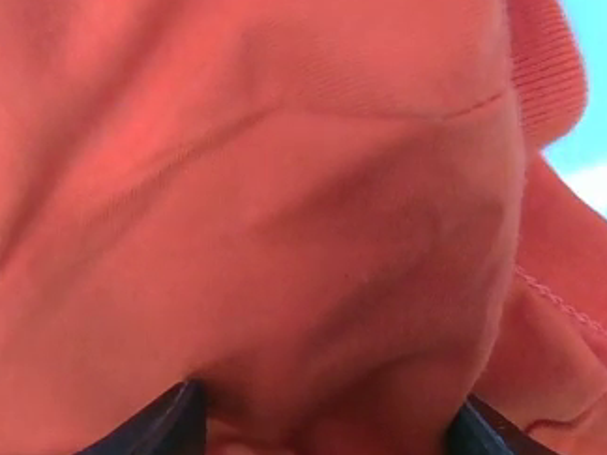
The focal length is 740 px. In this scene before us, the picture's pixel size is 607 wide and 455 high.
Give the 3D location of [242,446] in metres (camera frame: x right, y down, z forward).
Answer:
(-0.012, 0.042, 0.138)

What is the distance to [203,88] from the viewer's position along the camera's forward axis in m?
0.12

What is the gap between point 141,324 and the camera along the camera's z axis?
0.436 ft

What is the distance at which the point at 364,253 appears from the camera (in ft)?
0.40

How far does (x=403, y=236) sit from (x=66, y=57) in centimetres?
6.2

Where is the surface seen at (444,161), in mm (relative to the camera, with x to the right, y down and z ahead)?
(23, -10, 119)

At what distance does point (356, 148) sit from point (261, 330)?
0.04 metres

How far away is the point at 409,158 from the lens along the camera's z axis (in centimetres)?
11.9

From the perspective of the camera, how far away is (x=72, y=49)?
12.4cm

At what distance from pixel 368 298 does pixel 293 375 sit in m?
0.02

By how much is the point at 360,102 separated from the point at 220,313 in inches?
1.69

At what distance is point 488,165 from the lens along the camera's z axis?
0.393 ft

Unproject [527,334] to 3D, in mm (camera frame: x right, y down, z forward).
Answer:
(40, 19, 131)

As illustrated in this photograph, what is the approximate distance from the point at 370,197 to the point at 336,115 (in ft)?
0.05

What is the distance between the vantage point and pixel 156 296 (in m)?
0.13

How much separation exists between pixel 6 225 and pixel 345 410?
6.9 centimetres

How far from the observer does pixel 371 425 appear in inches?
5.25

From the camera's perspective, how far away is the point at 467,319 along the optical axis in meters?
0.12
